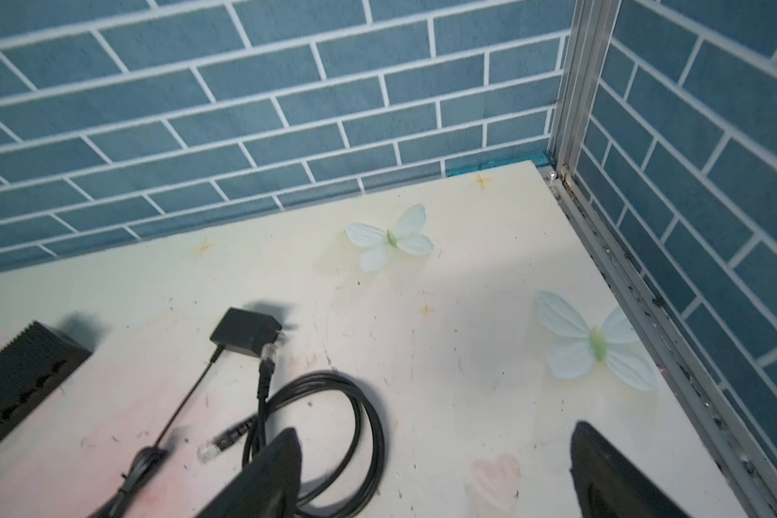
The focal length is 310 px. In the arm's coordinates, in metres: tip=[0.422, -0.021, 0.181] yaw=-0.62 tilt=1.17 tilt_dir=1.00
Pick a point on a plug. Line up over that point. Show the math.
Plug: at (247, 331)
Where the gripper would land: (459, 499)
Error right in the picture ≈ -0.194 m
Error up in the picture ≈ 0.125 m
Picture right, in the arm's axes = (cos(yaw), sin(yaw)) = (cos(-0.62), sin(-0.62)) = (0.814, -0.581)
Picture up, in the arm's axes = (-sin(yaw), cos(yaw)) = (0.581, 0.814)
Move = error right × picture right + error up × picture up = -0.194 × (0.814, -0.581) + 0.125 × (0.581, 0.814) = (-0.085, 0.214) m
Goal = tip + move = (0.422, -0.021) + (-0.085, 0.214) = (0.337, 0.193) m
Length of the move = √((-0.085)² + 0.214²) = 0.230 m
Already lined up (within 0.02 m)? 0.230 ≥ 0.02, so no
